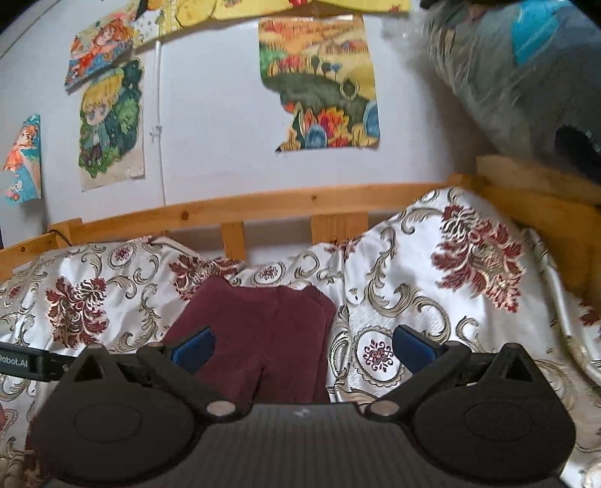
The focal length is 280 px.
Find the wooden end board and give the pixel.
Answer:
[545, 210]

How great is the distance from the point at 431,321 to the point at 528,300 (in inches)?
5.80

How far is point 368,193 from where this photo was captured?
54.1 centimetres

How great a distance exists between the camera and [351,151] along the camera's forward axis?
586 mm

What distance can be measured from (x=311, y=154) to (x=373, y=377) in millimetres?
481

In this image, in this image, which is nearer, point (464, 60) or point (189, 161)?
point (464, 60)

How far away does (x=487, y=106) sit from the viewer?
0.33 metres

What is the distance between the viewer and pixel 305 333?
28.8cm

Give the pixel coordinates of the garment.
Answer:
(263, 330)

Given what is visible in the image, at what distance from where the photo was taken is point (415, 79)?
52.2 centimetres

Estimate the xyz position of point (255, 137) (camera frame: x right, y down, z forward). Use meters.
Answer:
(-0.110, -0.280, 0.585)

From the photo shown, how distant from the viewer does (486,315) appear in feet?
0.87

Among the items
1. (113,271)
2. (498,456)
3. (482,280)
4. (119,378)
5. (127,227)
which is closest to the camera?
(498,456)

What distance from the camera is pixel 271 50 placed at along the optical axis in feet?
1.70

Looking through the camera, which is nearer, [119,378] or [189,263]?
[119,378]

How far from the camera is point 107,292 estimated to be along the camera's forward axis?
1.449 ft

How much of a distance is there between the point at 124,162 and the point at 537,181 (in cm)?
92.0

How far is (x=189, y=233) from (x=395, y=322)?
0.48m

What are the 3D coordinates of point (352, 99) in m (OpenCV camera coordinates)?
(0.110, -0.363, 0.550)
